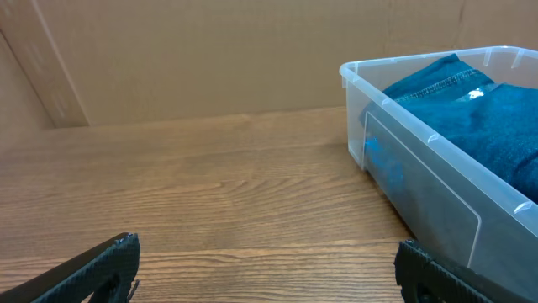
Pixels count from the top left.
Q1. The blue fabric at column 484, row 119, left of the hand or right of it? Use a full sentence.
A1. The blue fabric at column 484, row 119 is positioned to the gripper's right.

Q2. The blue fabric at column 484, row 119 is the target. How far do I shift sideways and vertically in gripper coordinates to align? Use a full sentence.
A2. In the gripper's frame, pointing the fingers straight at the blue fabric at column 484, row 119 calls for a shift of 22.9 cm to the right and 2.3 cm down.

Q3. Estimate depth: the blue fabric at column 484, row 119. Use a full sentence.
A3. The blue fabric at column 484, row 119 has a depth from the camera of 28.8 cm.

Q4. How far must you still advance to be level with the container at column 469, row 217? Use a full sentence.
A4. Along where the gripper points, the separation between its tips and the container is 8.3 cm.

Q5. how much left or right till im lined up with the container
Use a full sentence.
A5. For the fingers to line up with the container, the hand should shift 14.3 cm to the right.

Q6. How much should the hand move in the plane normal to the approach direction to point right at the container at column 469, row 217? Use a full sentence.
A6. Aligning the claw with the container at column 469, row 217 in the tool frame takes 14.3 cm to the right and 5.5 cm down.

